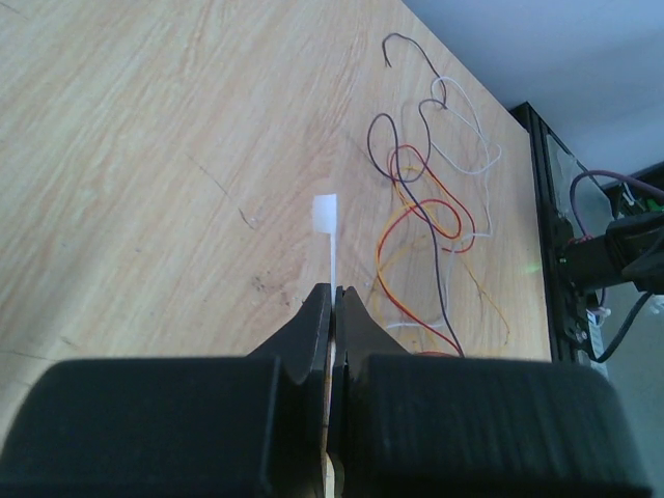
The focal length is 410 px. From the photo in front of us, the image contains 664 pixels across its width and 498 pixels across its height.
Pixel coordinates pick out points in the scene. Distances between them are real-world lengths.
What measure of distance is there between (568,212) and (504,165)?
0.495ft

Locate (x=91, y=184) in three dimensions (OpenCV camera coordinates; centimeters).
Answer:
(-12.4, -3.4, 20.7)

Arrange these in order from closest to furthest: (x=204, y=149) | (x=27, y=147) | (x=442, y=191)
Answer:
(x=27, y=147)
(x=204, y=149)
(x=442, y=191)

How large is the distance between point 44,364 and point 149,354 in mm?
43

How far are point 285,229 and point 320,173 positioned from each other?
0.209ft

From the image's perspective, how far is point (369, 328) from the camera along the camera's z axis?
0.322ft

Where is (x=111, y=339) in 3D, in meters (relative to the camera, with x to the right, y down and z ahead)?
(-0.104, 0.042, 0.190)

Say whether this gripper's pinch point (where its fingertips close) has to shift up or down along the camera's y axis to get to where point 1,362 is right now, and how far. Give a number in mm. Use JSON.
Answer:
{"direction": "down", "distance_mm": 28}

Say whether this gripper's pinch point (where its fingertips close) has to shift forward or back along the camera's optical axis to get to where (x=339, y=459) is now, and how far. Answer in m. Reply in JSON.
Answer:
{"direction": "back", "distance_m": 0.083}

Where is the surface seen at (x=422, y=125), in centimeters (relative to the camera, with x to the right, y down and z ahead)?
(9.8, -13.6, 44.0)

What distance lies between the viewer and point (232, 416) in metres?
0.031

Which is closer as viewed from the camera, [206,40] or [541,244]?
[206,40]

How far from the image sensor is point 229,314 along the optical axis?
231mm

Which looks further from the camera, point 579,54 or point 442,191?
point 579,54

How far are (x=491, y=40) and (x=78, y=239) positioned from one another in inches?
24.94

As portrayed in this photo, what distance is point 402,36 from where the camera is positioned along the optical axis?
0.479m

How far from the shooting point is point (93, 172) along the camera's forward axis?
21.0 centimetres

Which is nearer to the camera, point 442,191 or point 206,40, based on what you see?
point 206,40

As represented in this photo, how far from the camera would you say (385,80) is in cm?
42.4

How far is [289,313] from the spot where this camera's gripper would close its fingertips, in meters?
0.110

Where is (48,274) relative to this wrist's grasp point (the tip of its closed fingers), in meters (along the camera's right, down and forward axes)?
(-0.123, -0.007, 0.033)

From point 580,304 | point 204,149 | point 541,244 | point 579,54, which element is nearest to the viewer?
point 204,149

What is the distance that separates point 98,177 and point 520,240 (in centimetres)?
45.5

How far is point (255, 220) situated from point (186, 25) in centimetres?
14.8

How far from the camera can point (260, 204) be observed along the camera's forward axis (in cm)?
27.0

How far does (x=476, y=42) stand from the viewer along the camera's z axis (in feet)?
2.016

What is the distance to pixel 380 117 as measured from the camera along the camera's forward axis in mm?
394
